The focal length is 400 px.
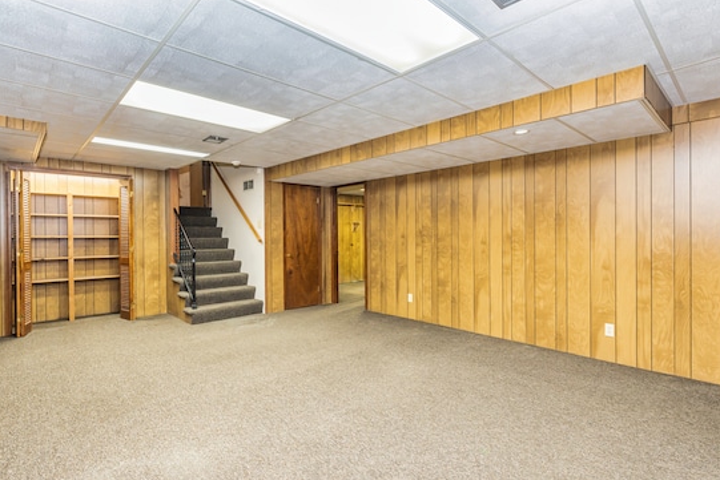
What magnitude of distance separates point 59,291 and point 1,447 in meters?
4.21

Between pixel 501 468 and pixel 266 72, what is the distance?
2648 millimetres

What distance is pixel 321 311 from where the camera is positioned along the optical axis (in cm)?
628

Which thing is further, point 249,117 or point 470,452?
point 249,117

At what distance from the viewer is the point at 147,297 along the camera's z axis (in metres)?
6.08

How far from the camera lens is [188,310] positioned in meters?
5.56

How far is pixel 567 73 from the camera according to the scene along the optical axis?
2.58 m

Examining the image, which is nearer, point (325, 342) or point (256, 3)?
point (256, 3)

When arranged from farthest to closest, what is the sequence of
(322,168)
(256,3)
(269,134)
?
(322,168) → (269,134) → (256,3)

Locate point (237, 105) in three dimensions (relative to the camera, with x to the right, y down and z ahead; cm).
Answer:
(-94, -103, 319)

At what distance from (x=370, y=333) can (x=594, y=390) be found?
2.52 meters

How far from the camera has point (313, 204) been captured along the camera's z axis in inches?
270

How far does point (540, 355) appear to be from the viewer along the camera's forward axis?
3.94 meters

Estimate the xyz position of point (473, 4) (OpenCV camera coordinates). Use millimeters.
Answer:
(515, -1065, 1863)

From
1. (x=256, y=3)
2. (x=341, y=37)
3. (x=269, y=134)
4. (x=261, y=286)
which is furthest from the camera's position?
(x=261, y=286)

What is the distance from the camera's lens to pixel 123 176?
5.81 m

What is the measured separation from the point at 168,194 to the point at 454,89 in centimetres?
493

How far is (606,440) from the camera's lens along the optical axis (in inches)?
90.8

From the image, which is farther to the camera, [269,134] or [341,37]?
[269,134]

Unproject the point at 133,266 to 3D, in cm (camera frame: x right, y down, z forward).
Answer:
(-326, 39, 593)

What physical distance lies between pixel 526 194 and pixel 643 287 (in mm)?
1434

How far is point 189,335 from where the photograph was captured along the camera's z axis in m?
4.86

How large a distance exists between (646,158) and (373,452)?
3342 mm
